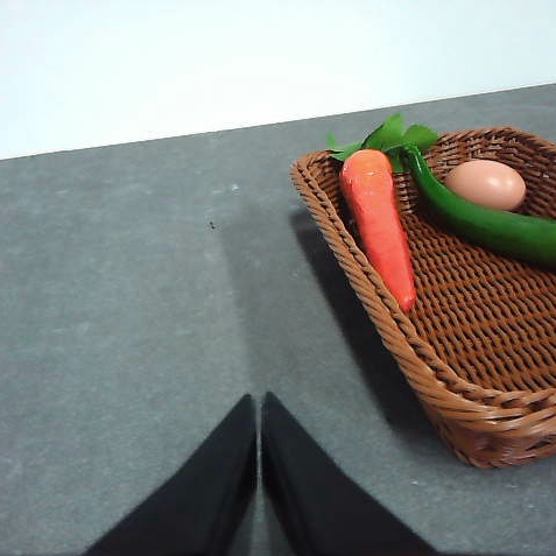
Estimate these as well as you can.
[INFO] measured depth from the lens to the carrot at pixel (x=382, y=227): 0.349 metres
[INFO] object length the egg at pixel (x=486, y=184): 0.056 metres
